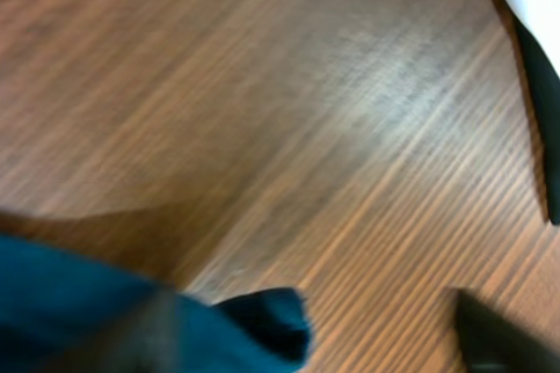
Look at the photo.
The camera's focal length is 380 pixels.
the cloth seen at <36, 295> L/R = left
the cloth seen at <36, 295> depth from viewpoint (mm) = 104
